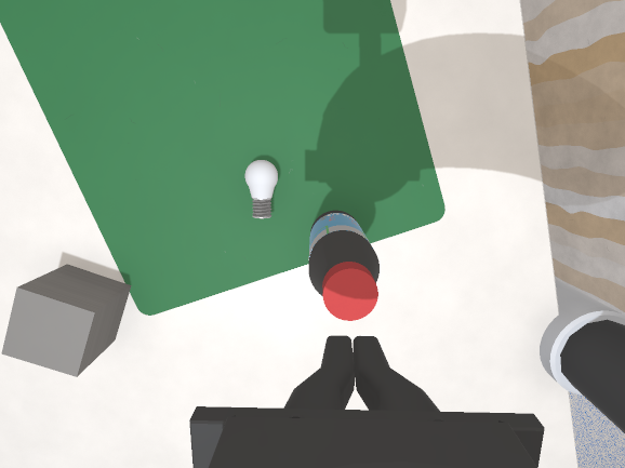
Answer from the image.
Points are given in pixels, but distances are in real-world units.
Question: Compute the norm of the vector from point <207, 192> to point <114, 181>.
Answer: It comes to 81 mm.

Question: Compute the norm of the vector from the bottle near <343, 259> to the bulb near <262, 186>.
Answer: It comes to 121 mm.

Question: Compute the norm of the vector from the cube near <65, 319> to point <43, 426>.
Answer: It comes to 176 mm.

Question: Compute the norm of the vector from point <402, 316> to point <505, 395>.
Answer: It comes to 142 mm.

Question: Compute the norm of the vector from point <585, 445> to point <183, 459>.
Answer: It comes to 1446 mm.

Question: Verify: the cube near <65, 319> has smaller depth from the camera than the bottle near <343, 259>. Return a boolean.
Answer: false

Question: Depth ordering question: the bulb near <262, 186> in front of point <402, 316> relative to the camera? Return a boolean.
Answer: true

